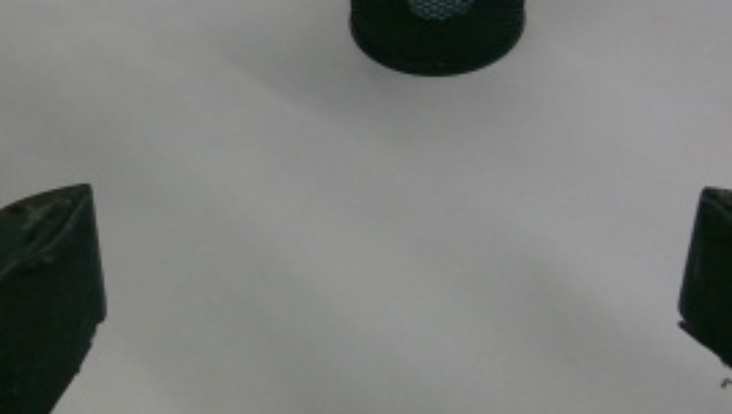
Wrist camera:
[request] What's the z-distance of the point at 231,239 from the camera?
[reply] 22.1 cm, roughly.
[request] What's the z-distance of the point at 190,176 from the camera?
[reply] 23.9 cm, roughly.
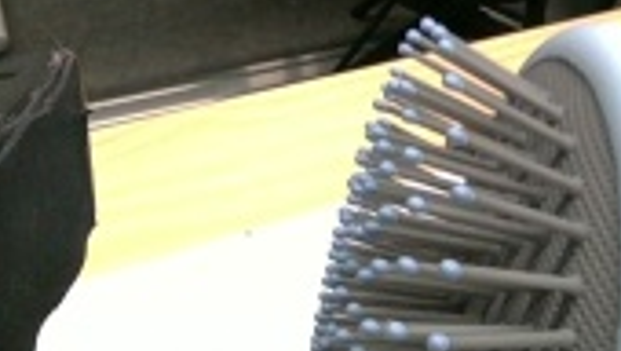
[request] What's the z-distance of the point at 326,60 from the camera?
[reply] 138.8 cm, roughly.
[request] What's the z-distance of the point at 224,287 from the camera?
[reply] 33.3 cm, roughly.
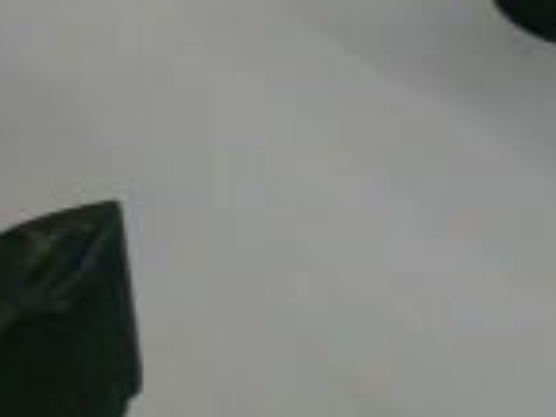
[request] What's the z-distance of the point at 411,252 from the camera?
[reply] 22.3 cm, roughly.
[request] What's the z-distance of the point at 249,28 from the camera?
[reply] 29.7 cm, roughly.
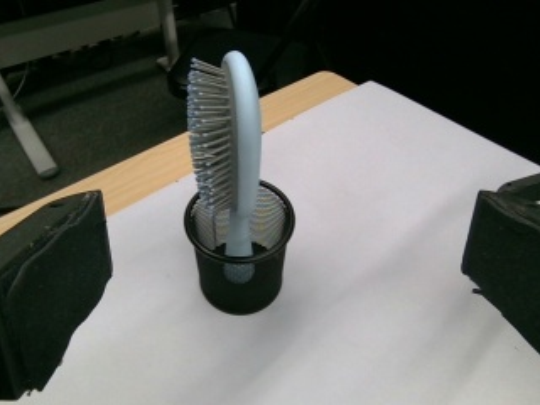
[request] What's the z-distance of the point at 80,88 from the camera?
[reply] 170.0 cm, roughly.
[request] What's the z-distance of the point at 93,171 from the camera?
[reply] 135.1 cm, roughly.
